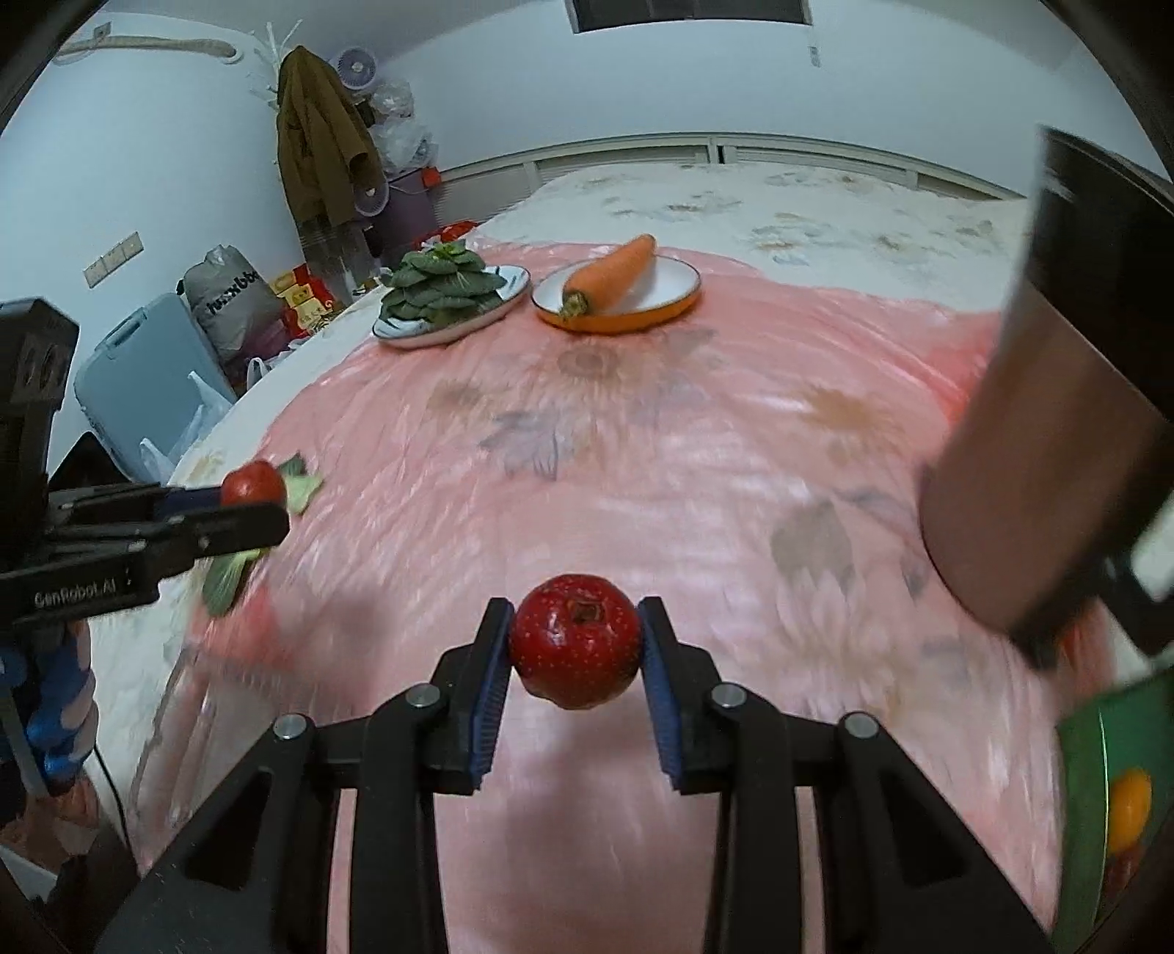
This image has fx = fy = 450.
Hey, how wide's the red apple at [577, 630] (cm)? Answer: 3.1 cm
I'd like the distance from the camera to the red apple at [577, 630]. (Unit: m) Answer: 0.096 m
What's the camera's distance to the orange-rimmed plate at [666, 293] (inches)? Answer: 16.1 in
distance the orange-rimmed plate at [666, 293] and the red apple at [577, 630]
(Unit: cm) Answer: 39.7 cm
